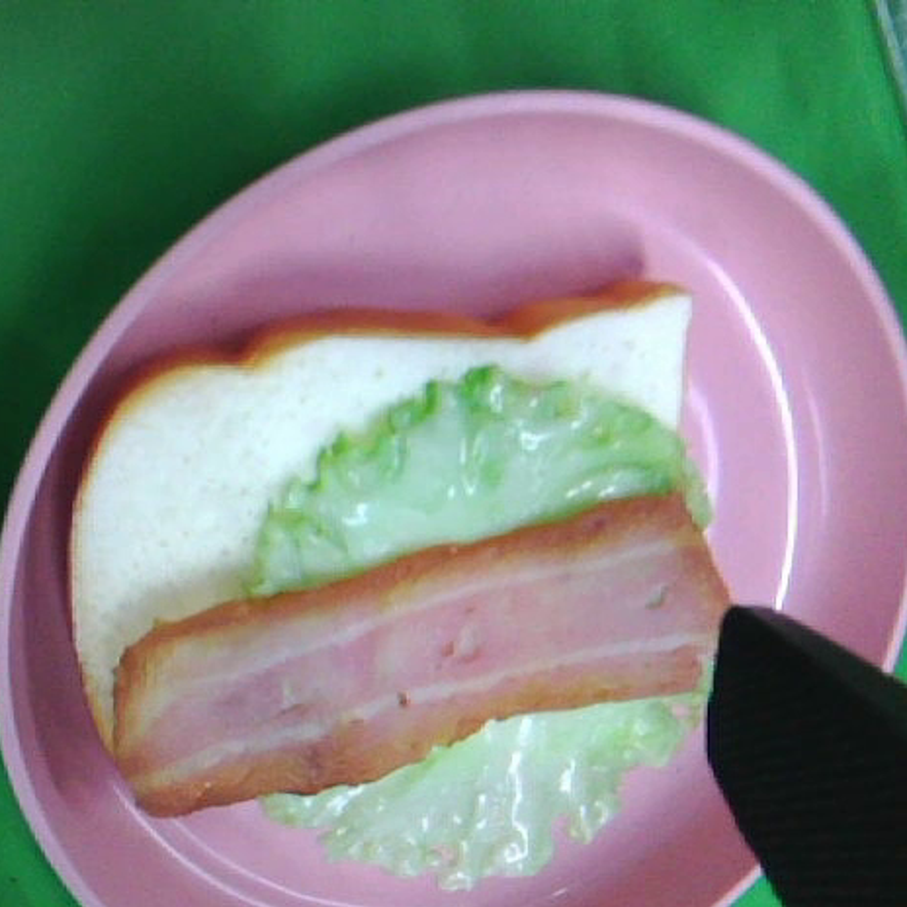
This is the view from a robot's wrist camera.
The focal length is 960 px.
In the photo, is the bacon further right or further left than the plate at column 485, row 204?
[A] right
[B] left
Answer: B
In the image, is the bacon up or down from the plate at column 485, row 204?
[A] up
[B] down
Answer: B
